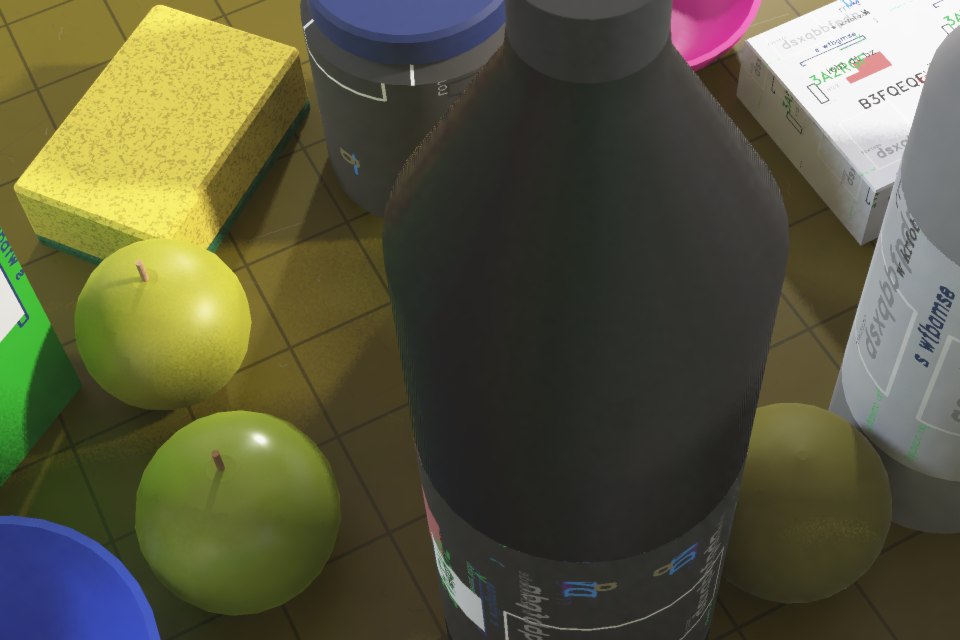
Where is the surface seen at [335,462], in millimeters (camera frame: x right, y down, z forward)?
(-54, 53, 563)

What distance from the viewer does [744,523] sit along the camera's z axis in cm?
48.3

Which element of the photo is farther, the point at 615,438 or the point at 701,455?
the point at 701,455

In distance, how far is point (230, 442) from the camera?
49.8 centimetres

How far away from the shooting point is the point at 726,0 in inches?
26.29

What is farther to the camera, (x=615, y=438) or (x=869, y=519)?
(x=869, y=519)

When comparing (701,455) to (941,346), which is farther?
(941,346)

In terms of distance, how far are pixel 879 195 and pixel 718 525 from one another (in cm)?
23.4

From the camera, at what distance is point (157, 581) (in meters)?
0.540

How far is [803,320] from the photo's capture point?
58.8cm

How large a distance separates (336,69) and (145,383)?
13.3 cm

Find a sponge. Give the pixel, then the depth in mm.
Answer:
(166, 139), 604 mm

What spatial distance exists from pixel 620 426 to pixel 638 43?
3.40 inches

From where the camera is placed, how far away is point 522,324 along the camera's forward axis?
0.981 feet

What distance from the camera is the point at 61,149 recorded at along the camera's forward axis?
604mm

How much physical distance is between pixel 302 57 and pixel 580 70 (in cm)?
42.8

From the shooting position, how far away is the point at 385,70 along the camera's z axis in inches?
21.41

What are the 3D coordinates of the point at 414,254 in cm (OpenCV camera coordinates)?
(-1.4, -1.4, 31.3)
